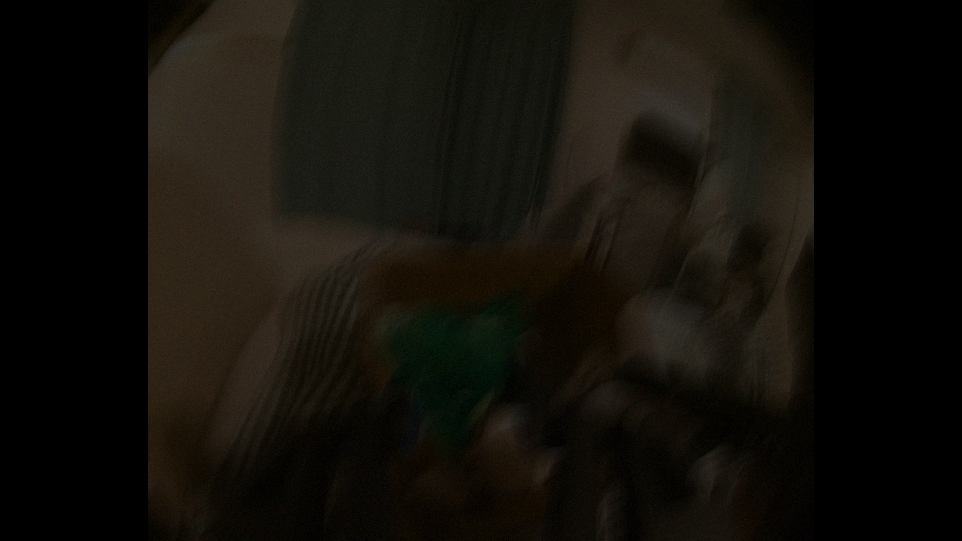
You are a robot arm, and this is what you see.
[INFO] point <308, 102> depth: 57 centimetres.
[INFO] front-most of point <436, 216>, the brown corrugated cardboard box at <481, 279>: The brown corrugated cardboard box at <481, 279>.
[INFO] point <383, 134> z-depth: 107 centimetres.
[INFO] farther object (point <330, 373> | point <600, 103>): Point <600, 103>.
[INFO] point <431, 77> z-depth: 131 centimetres.
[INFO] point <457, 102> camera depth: 169 centimetres.
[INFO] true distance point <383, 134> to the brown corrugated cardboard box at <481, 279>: 117 centimetres.
